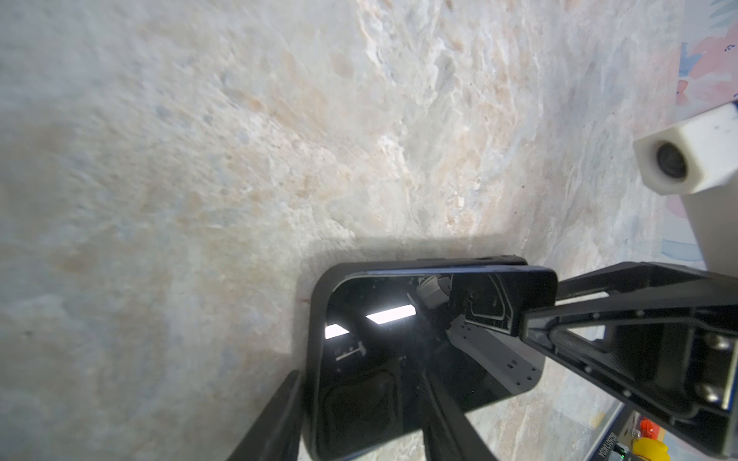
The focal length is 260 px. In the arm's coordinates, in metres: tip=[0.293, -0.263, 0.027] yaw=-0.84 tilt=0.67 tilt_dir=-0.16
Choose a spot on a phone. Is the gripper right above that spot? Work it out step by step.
Phone: at (379, 359)
Where the gripper would land: (348, 373)
Offset right in the image ≈ 0.015 m
Offset up in the image ≈ 0.002 m
Image right, in the arm's axes = (cos(yaw), sin(yaw)) = (cos(-0.84), sin(-0.84)) = (0.667, -0.745)
Image up, in the arm's axes = (-sin(yaw), cos(yaw)) = (0.745, 0.667)
Move = offset right × image right + offset up × image up = 0.015 × (0.667, -0.745) + 0.002 × (0.745, 0.667) = (0.011, -0.010) m
Target = tip + move = (0.293, -0.263) + (0.011, -0.010) = (0.304, -0.273) m
Distance to move = √(0.011² + (-0.010)²) = 0.015 m
Lined up (within 0.02 m)? 0.015 < 0.02, so yes
